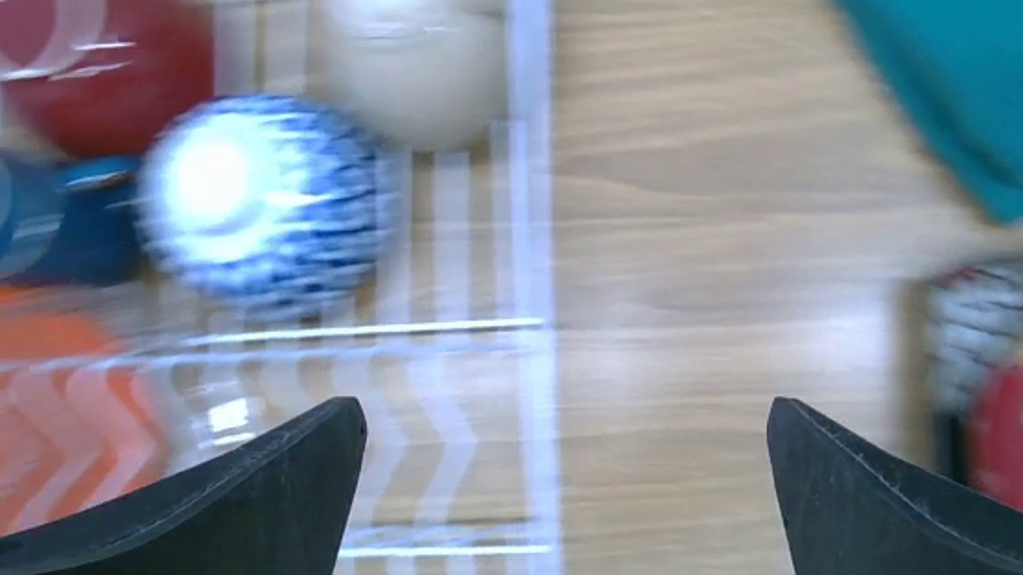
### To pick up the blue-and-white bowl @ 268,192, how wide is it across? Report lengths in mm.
109 millimeters

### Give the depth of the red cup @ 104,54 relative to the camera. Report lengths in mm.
331 millimeters

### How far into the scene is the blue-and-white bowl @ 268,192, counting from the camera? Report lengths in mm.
318 millimeters

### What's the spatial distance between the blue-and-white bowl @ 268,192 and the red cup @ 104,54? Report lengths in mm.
107 millimeters

